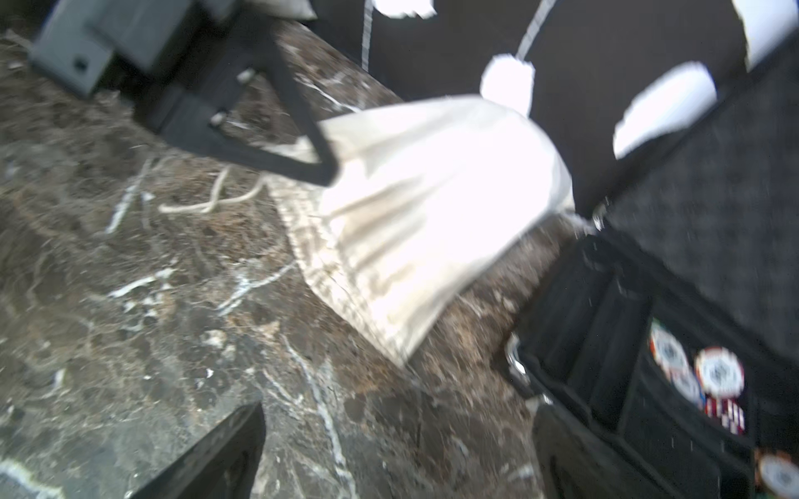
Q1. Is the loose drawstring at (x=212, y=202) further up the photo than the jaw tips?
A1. yes

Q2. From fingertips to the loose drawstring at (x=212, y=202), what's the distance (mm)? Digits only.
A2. 257

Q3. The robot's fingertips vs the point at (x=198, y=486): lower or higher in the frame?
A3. higher

